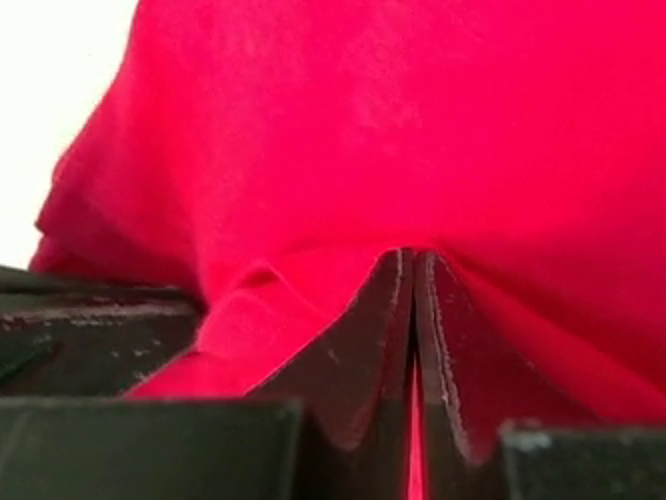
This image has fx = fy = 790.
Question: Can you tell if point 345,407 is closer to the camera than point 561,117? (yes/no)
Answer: Yes

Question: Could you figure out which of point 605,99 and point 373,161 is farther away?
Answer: Out of point 605,99 and point 373,161, the one further from the camera is point 373,161.

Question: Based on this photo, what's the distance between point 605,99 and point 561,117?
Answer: The estimated distance from point 561,117 to point 605,99 is 0.3 in.

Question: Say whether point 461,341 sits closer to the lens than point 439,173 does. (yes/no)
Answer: Yes

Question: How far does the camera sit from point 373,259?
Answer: The estimated depth of point 373,259 from the camera is 6.4 in.

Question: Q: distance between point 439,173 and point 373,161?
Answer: The real-world distance between point 439,173 and point 373,161 is approximately 0.6 in.

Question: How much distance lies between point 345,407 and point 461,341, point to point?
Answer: Point 461,341 lies at a distance from point 345,407 of about 1.0 in.

